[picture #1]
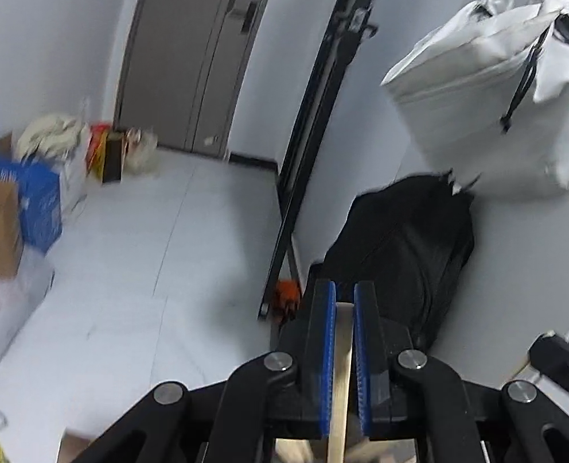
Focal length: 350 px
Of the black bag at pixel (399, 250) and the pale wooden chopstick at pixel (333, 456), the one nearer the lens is the pale wooden chopstick.
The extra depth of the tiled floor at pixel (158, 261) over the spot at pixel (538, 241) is 38 in.
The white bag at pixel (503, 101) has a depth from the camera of 10 in.
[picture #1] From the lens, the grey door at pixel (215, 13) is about 75 in away.
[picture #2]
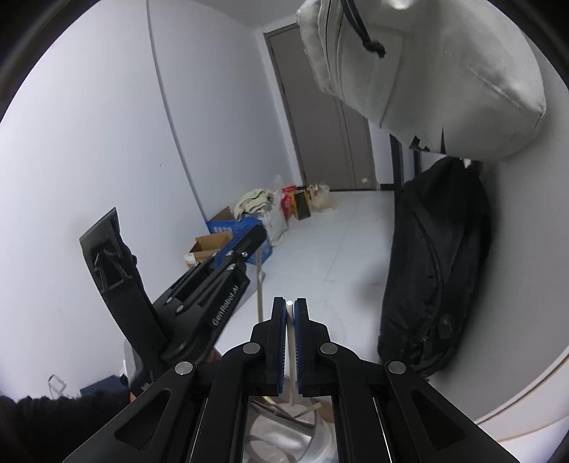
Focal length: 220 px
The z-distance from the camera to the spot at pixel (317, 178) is 94 in.
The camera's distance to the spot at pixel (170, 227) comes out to 43 in.
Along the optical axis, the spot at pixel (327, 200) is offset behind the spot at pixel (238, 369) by 73 in.
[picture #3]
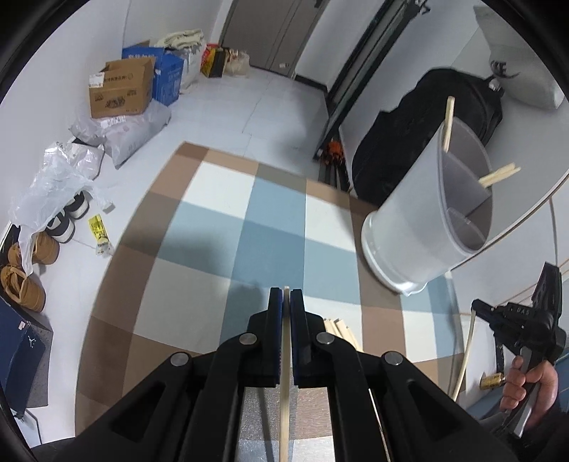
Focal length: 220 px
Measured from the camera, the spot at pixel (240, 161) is 10 in away.
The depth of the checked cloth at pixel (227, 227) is 8 in.
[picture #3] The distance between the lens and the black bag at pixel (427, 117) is 13 in.
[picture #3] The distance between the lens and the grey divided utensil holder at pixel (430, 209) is 6 in.
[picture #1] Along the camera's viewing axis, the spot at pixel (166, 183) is 74 in out.
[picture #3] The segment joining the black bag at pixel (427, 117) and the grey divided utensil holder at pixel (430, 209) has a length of 13 in.
